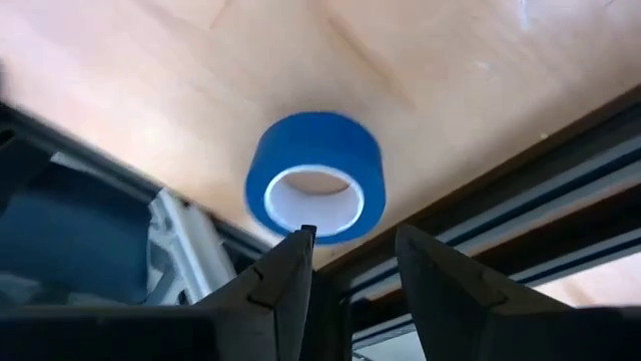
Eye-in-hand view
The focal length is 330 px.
Measured left/right from the fingertips, the blue tape roll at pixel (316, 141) sits 0.013 m left.
Looking down the gripper's axis, the fingertips are behind the blue tape roll by 0.036 m.
